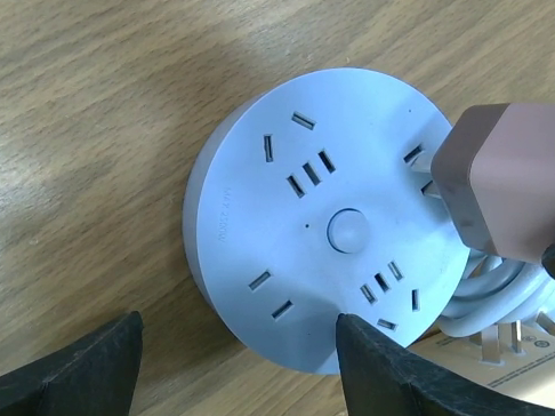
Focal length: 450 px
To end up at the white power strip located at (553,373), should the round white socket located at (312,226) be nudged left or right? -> right
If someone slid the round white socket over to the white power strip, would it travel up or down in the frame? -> down
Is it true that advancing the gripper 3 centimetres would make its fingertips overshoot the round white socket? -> yes
